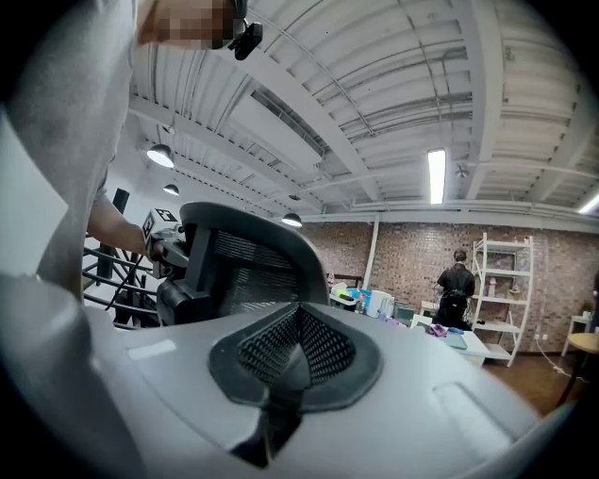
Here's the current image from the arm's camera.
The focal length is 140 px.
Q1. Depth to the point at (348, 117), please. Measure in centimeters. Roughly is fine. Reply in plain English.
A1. From the viewpoint of this photo, the point at (348, 117) is 142 centimeters away.

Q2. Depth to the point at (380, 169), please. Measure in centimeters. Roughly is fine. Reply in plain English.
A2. From the viewpoint of this photo, the point at (380, 169) is 219 centimeters away.

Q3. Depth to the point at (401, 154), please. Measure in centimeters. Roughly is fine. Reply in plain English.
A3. From the viewpoint of this photo, the point at (401, 154) is 170 centimeters away.

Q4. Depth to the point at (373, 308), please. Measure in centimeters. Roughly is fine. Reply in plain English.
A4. From the viewpoint of this photo, the point at (373, 308) is 111 centimeters away.

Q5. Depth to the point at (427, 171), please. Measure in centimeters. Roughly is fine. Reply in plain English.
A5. From the viewpoint of this photo, the point at (427, 171) is 177 centimeters away.

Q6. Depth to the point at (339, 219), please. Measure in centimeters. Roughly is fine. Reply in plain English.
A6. From the viewpoint of this photo, the point at (339, 219) is 394 centimeters away.

